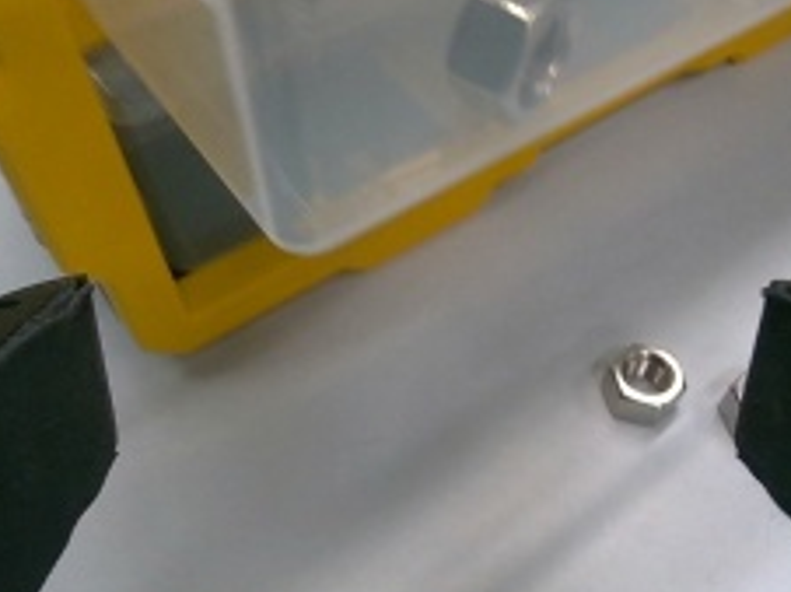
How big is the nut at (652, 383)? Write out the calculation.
True size ≈ 2.3 cm
Edge pixels: (603, 383), (684, 383)
Size in pixels = 684 - 603 = 81 px
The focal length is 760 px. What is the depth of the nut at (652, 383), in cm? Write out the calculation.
Distance = focal length · true size / size in pixels = 760 · 2.3 / 81 = 21.6 cm
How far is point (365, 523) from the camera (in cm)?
21.5
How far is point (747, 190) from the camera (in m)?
0.278
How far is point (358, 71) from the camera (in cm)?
10.4
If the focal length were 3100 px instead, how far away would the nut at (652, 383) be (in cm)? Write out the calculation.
Distance = focal length · true size / size in pixels = 3100 · 2.3 / 81 = 88.0 cm
